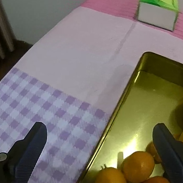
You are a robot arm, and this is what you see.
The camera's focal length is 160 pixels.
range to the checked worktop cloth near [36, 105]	24.0 centimeters.
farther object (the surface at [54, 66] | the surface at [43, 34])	The surface at [43, 34].
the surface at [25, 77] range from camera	26.9 centimeters.
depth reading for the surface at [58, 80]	26.4 centimeters.
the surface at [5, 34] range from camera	88.9 centimeters.
